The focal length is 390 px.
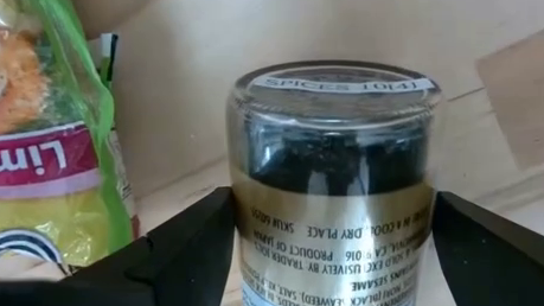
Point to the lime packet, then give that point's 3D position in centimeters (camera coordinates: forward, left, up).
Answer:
(14,104), at (11.4, 7.3, 1.4)

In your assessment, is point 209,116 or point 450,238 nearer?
point 450,238

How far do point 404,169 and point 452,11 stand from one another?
5.3cm

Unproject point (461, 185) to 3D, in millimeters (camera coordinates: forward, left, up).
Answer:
(128, -65, -11)

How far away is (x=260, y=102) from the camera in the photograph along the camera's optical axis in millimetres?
89

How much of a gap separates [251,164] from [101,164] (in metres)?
0.064

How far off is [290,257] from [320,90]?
1.60 inches

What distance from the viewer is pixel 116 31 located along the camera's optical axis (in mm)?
128

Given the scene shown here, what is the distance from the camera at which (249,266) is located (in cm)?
10.1

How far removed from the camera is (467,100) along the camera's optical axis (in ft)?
0.378

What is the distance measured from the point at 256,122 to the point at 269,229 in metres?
0.026

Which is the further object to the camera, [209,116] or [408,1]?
[209,116]

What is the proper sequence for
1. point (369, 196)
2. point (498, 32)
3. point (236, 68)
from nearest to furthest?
point (369, 196) → point (498, 32) → point (236, 68)

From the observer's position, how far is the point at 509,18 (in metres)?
0.103

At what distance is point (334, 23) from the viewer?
0.113 metres

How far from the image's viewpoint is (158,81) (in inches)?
5.25

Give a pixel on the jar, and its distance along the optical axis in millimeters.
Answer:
(333, 187), 83 millimeters

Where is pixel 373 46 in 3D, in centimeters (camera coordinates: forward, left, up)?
(11.4, -3.1, 3.2)

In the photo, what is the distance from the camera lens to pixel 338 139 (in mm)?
80
